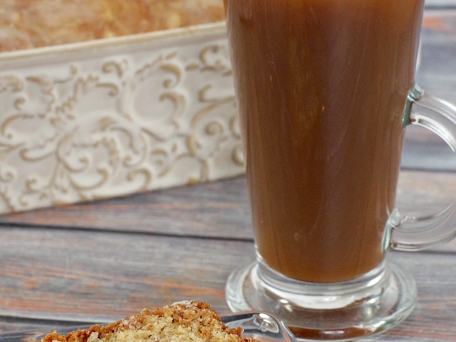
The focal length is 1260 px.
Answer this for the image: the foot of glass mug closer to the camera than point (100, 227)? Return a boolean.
True
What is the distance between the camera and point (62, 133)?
About 21in
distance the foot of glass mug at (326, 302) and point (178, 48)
About 5in
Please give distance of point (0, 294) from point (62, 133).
About 3in
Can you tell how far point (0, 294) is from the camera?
About 19in
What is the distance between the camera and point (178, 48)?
About 21in
